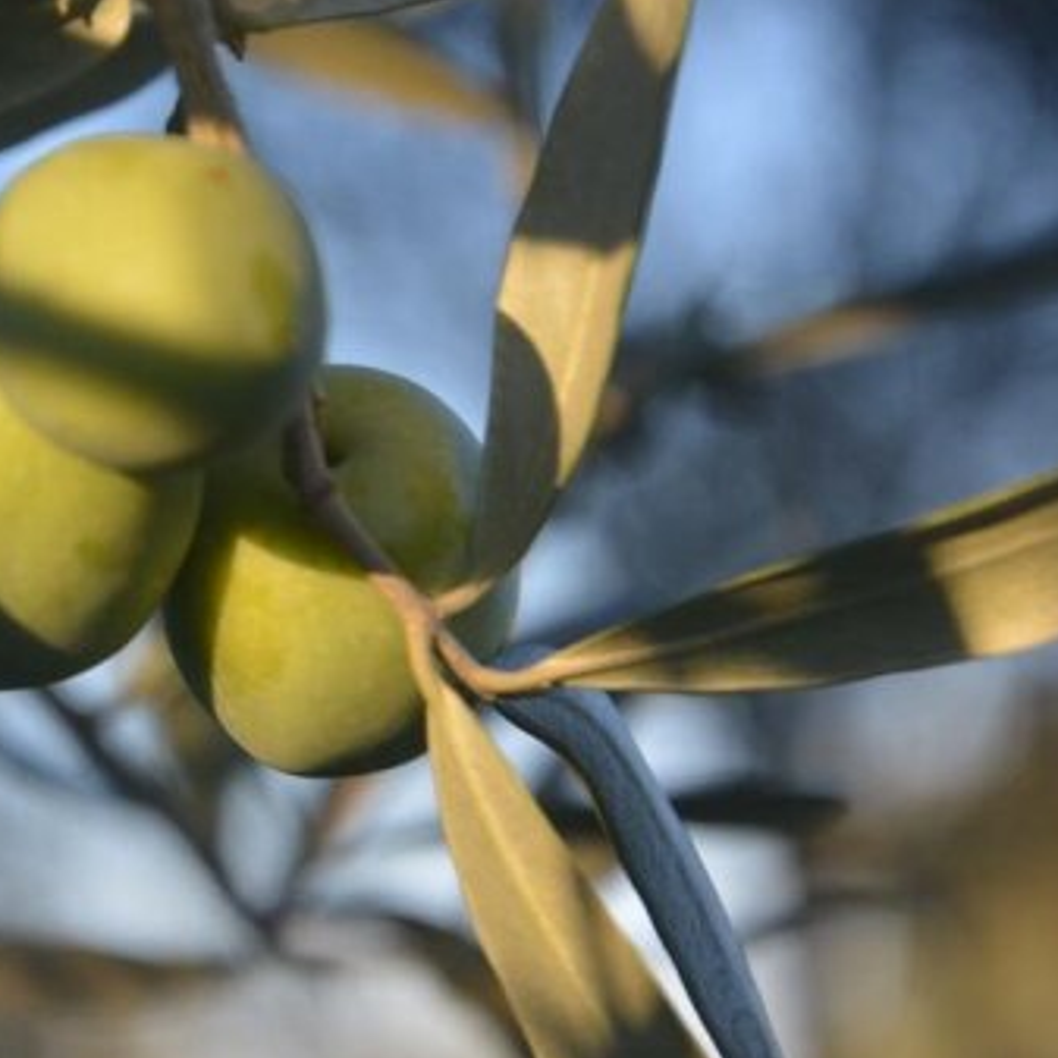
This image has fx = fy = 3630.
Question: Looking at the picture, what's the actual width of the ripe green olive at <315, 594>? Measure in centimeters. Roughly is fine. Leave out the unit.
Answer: 2

